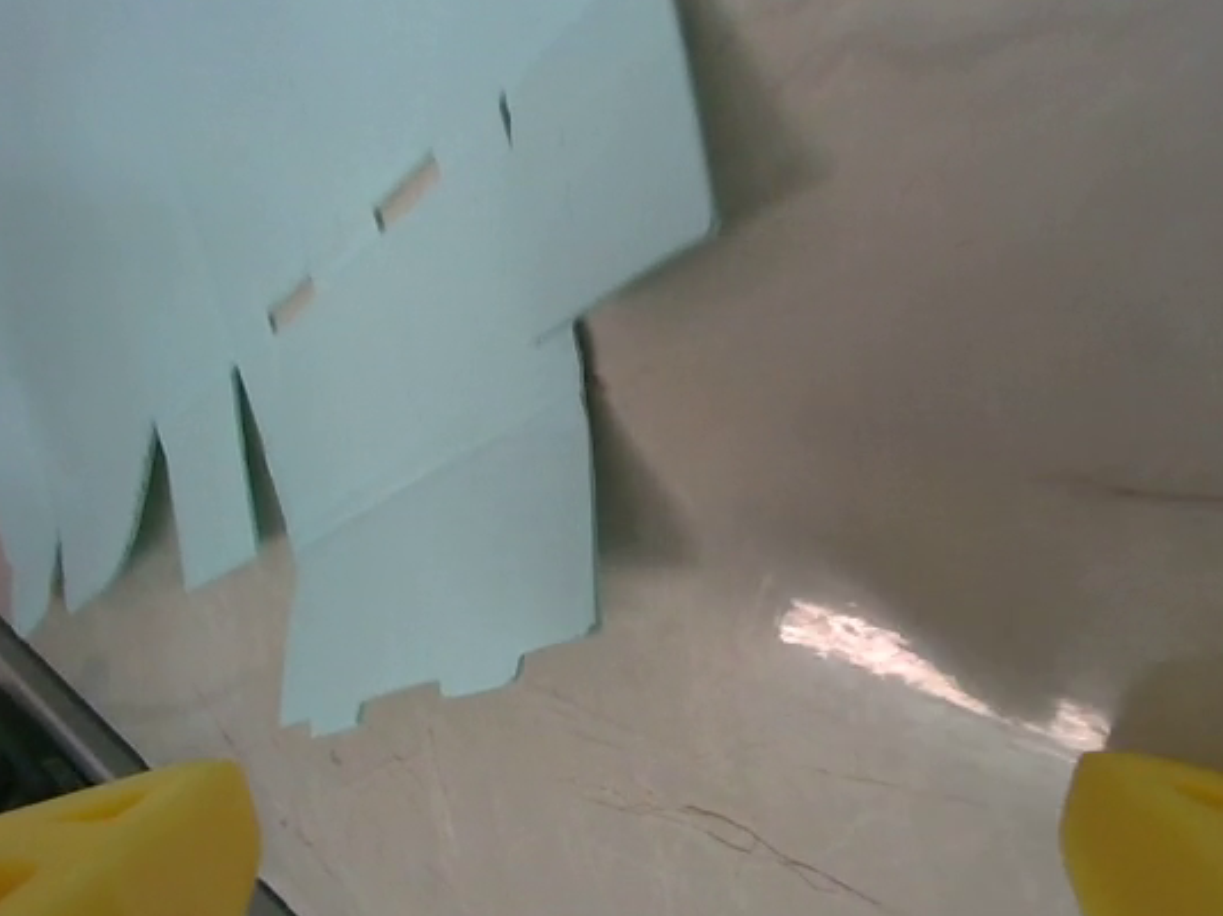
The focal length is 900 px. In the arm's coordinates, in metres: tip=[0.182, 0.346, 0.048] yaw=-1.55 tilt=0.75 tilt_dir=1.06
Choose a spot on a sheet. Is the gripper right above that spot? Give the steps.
Sheet: pixel (335, 255)
Going straight down, the gripper lands at: (822, 700)
Gap right in the picture ≈ -0.107 m
Gap up in the picture ≈ 0.068 m
Picture right, in the arm's axes = (cos(yaw), sin(yaw)) = (cos(-1.55), sin(-1.55)) = (0.021, -1.000)
Picture up, in the arm's axes = (-sin(yaw), cos(yaw)) = (1.000, 0.021)
Move = gap right × picture right + gap up × picture up = -0.107 × (0.021, -1.000) + 0.068 × (1.000, 0.021) = (0.066, 0.108) m
Goal = tip + move = (0.182, 0.346) + (0.066, 0.108) = (0.248, 0.454) m
Distance to move = √(0.066² + 0.108²) = 0.127 m
Lined up (within 0.02 m)? 0.127 ≥ 0.02, so no
